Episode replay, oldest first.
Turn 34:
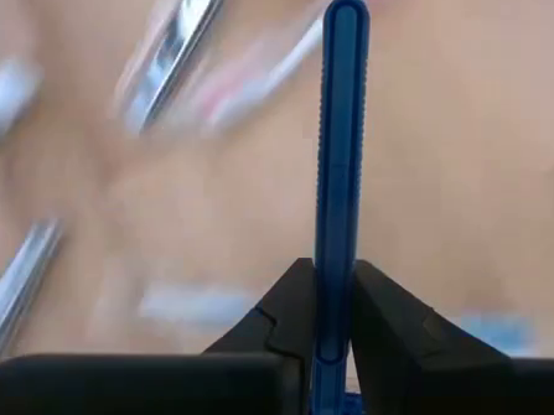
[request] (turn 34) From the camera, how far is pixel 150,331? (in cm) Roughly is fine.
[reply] 19
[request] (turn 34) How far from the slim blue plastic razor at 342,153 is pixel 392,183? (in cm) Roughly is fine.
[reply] 10
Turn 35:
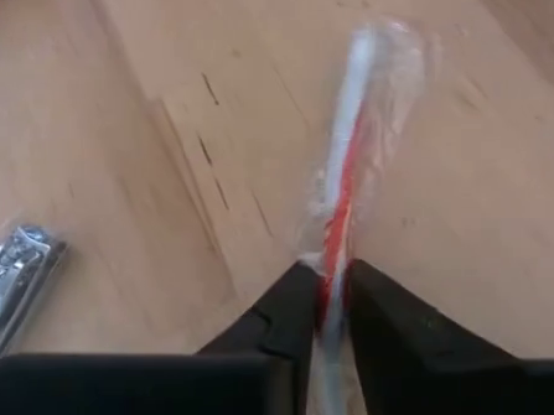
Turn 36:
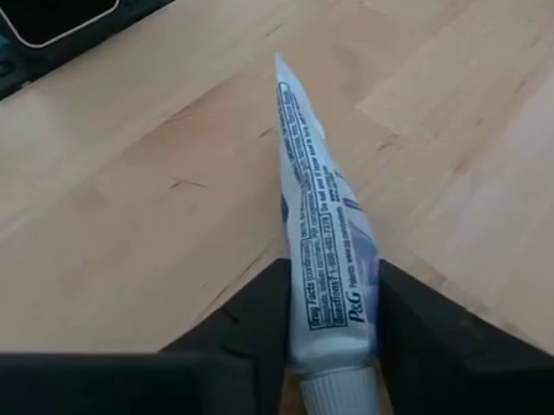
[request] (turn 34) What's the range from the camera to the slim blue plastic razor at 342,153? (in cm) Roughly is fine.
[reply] 8
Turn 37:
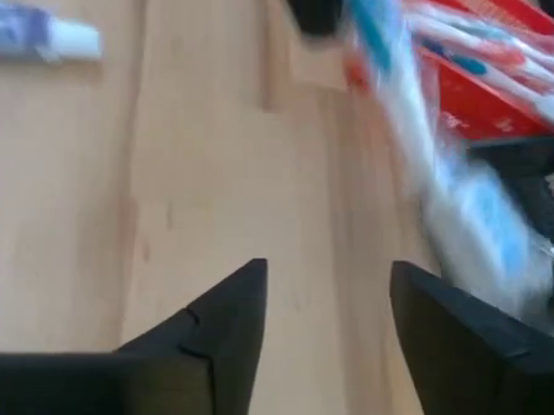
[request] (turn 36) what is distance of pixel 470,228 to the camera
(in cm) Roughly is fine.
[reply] 11
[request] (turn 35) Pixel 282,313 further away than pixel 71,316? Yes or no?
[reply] no
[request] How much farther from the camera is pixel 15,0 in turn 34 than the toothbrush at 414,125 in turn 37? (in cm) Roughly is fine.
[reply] 9
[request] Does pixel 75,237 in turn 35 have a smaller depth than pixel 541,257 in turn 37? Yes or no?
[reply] yes
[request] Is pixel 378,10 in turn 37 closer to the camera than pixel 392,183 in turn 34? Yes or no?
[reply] yes
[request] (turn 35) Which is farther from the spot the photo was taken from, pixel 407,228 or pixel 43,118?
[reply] pixel 43,118
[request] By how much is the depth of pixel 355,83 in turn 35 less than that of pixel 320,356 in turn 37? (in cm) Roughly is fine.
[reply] 9
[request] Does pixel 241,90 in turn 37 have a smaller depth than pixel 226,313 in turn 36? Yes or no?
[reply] no
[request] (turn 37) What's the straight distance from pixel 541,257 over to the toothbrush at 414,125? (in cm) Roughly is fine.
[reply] 21
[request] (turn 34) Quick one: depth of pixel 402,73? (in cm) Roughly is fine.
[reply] 18
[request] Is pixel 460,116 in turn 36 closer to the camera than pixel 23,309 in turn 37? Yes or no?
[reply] yes
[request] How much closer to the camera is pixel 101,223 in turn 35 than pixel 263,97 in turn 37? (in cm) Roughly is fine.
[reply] 13
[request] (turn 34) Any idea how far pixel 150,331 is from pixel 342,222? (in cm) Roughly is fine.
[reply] 13
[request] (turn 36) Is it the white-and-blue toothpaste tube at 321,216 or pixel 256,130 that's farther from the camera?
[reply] pixel 256,130
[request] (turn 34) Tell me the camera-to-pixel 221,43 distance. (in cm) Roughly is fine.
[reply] 19
